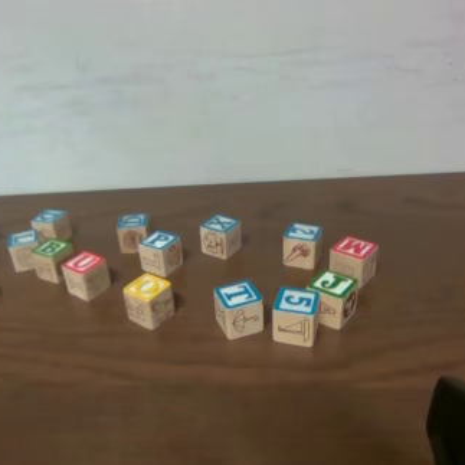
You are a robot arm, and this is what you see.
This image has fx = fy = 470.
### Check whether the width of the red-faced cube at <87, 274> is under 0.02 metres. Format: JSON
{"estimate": false}

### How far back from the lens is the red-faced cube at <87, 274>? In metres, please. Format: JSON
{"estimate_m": 0.41}

